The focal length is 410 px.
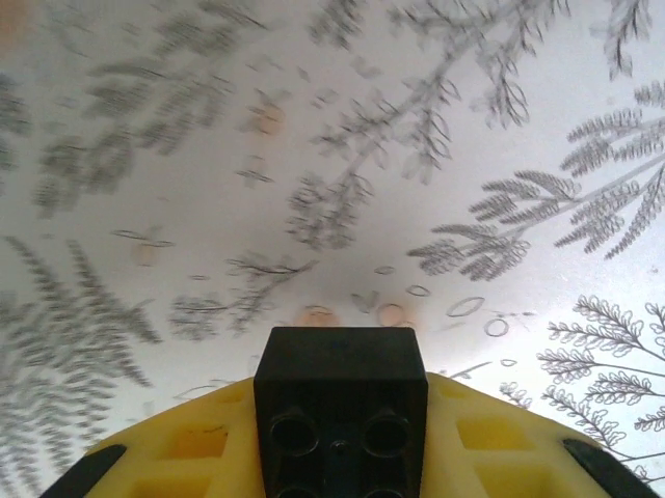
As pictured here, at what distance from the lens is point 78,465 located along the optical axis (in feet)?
0.197

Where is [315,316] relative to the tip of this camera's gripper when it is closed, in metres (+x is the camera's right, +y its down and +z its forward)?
(-0.009, -0.012, 0.040)

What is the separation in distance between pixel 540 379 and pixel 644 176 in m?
0.064

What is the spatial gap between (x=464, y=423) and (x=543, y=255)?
6.6cm

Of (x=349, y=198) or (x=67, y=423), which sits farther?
(x=67, y=423)

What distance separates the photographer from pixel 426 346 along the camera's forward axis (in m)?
0.128

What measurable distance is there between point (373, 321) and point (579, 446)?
2.89 inches

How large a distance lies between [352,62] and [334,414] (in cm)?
9.5

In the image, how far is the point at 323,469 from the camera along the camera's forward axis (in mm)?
77

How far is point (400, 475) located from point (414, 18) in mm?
114

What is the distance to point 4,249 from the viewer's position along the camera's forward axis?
0.153m

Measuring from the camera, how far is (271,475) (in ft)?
0.246

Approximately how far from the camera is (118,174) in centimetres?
13.8

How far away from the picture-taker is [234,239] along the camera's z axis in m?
0.134

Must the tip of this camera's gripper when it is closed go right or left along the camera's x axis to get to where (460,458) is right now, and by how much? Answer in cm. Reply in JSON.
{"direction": "right", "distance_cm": 1.7}

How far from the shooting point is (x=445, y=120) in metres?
0.115

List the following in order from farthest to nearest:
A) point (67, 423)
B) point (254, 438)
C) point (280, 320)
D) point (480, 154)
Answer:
point (67, 423), point (280, 320), point (480, 154), point (254, 438)

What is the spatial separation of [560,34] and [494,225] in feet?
0.174

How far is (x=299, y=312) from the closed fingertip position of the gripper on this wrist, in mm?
45

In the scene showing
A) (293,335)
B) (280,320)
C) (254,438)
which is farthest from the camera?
(280,320)

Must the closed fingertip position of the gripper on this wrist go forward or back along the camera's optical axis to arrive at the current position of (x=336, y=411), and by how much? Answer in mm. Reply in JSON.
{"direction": "back", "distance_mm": 19}

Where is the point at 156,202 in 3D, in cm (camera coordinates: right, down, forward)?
(-6.1, -1.6, 13.7)

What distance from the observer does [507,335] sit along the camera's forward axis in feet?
0.402

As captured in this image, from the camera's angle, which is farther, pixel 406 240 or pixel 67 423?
pixel 67 423

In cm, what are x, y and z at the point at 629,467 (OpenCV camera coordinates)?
(8.9, 6.6, 12.2)

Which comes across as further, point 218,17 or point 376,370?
point 218,17

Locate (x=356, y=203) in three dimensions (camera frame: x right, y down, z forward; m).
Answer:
(0.006, -0.014, 0.124)
